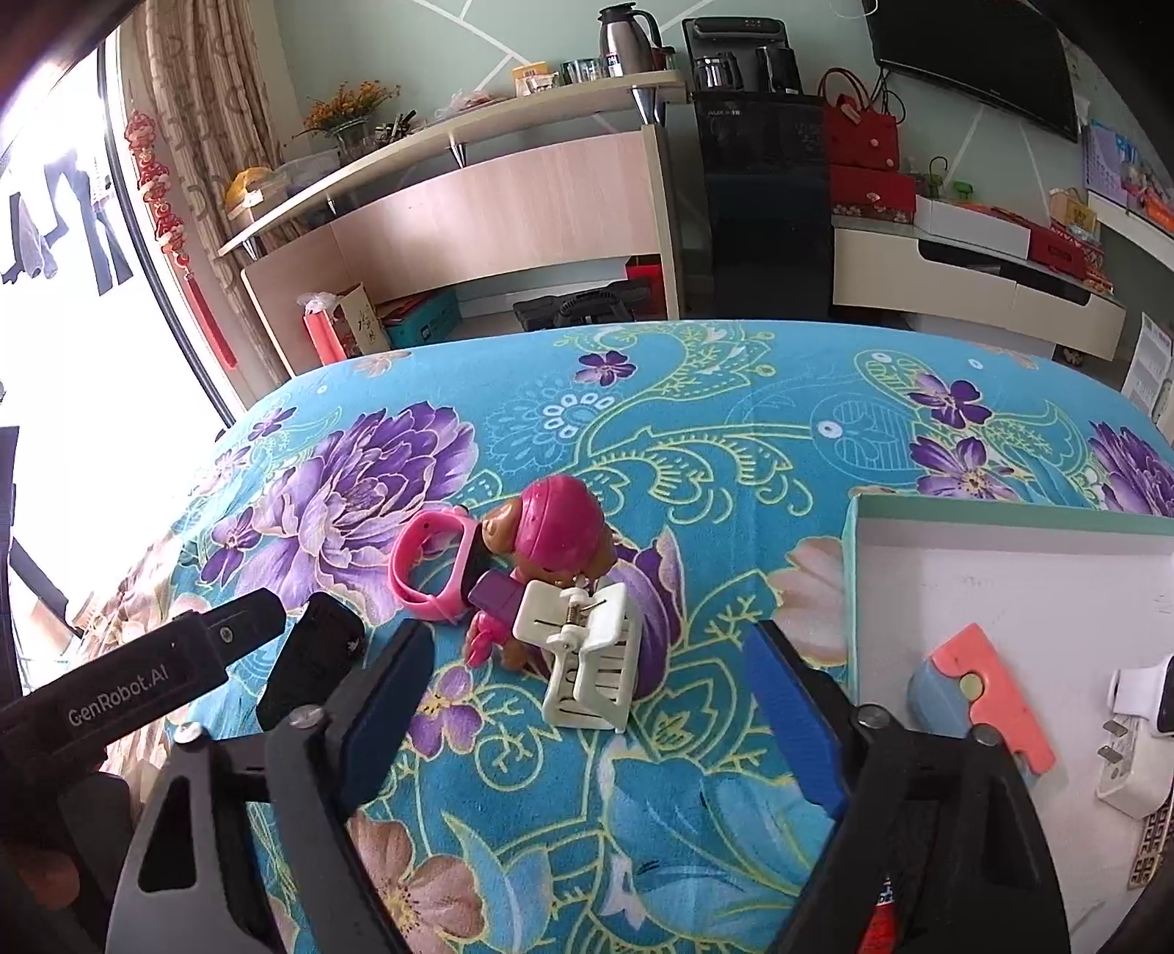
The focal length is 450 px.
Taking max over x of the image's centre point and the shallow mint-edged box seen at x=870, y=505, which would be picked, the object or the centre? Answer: the object
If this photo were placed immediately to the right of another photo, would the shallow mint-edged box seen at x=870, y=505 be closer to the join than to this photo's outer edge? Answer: no
